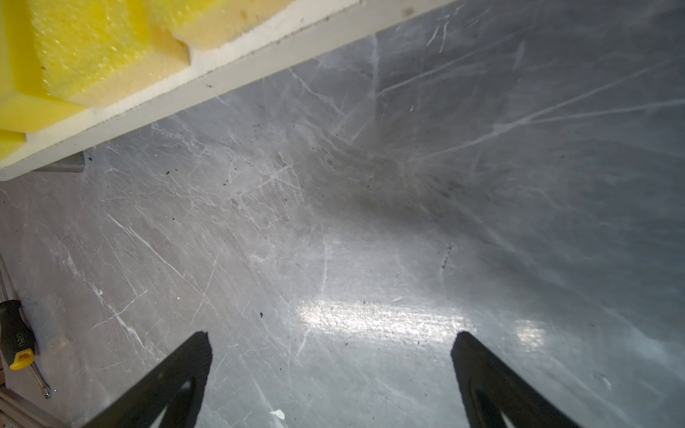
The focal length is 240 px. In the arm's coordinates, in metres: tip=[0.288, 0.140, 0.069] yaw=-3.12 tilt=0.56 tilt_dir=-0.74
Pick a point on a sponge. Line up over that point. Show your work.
Sponge: at (105, 54)
Where the gripper would land: (371, 286)
Gap right in the image ~ -0.079 m
Gap up in the image ~ 0.104 m
Image right, in the arm's axes = (cos(yaw), sin(yaw)) = (cos(-3.12), sin(-3.12)) = (-1.000, -0.022)
Image up, in the arm's axes = (-sin(yaw), cos(yaw)) = (0.022, -1.000)
Move = gap right * image right + gap up * image up = -0.079 * (-1.000, -0.022) + 0.104 * (0.022, -1.000) = (0.081, -0.102) m
Goal = tip + move = (0.288, 0.140) + (0.081, -0.102) = (0.369, 0.038) m
Distance to move = sqrt(0.081**2 + (-0.102)**2) = 0.130 m
Lined up already (within 0.02 m)? 0.130 >= 0.02, so no
